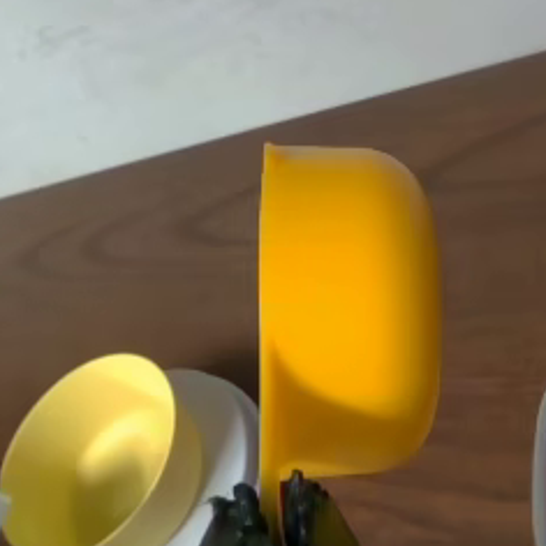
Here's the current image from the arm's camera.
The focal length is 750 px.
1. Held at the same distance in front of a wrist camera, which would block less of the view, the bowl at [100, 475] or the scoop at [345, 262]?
the scoop
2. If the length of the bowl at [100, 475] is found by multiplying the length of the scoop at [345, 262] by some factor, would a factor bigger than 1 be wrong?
no
